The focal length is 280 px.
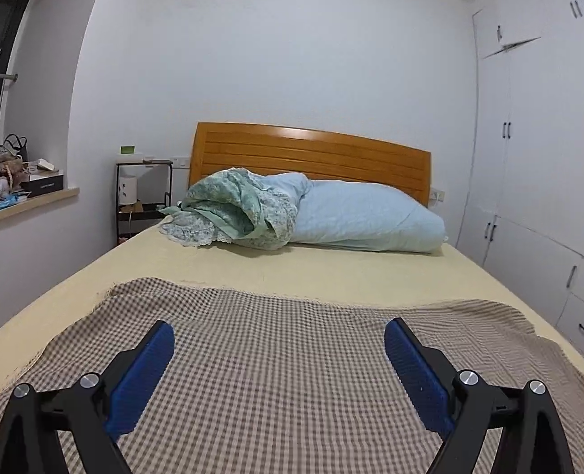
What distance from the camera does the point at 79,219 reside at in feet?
4.376

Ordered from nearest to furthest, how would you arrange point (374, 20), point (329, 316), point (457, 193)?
point (329, 316) → point (374, 20) → point (457, 193)

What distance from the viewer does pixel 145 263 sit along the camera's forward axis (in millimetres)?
868

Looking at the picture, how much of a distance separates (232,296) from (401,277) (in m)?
0.668

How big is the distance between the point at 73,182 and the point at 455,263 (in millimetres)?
2170

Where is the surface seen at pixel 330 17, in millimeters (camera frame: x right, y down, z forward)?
(313, -1672, 1600)

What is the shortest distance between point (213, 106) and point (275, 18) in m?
0.855

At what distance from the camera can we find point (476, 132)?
5.988 ft

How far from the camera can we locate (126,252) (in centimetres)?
93.9

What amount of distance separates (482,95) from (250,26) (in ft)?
6.283

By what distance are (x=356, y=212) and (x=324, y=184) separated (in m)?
0.287

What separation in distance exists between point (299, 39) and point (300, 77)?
0.325 m

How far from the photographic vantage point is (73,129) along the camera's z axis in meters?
1.129

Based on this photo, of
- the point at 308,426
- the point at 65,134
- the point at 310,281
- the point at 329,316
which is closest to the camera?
the point at 308,426

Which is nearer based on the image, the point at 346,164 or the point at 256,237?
the point at 256,237

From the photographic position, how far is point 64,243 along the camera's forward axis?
1.215m

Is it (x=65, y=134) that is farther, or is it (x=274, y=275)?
(x=65, y=134)

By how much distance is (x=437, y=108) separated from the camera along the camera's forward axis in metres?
1.795

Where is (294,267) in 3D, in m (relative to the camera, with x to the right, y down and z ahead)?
(0.009, 0.114, 1.028)

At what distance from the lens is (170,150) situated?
1853 millimetres

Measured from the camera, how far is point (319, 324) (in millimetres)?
668

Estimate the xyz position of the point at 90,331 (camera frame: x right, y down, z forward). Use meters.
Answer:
(-0.434, 0.202, 0.454)
